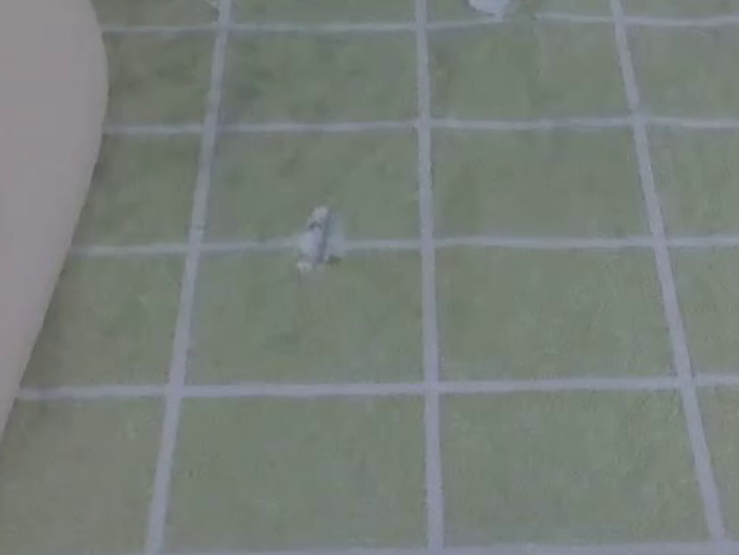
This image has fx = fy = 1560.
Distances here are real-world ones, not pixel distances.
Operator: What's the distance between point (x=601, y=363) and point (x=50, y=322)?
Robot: ~4.4 in
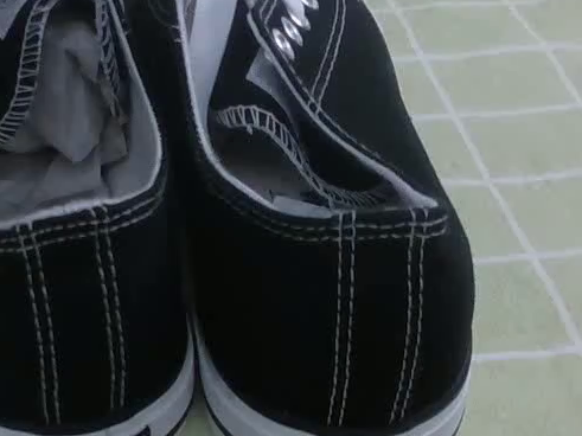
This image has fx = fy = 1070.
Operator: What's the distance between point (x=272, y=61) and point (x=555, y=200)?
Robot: ~6.5 in
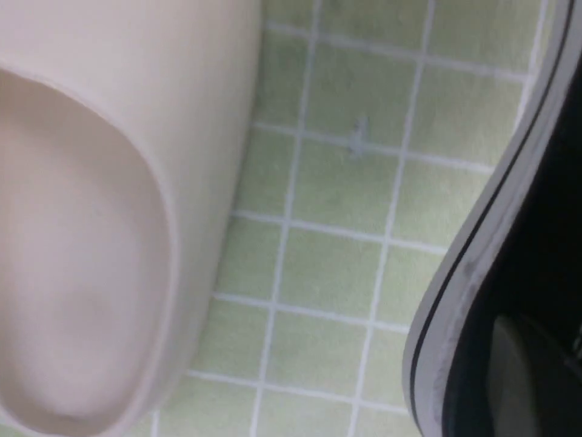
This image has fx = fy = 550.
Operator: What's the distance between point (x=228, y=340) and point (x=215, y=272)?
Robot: ~1.4 in
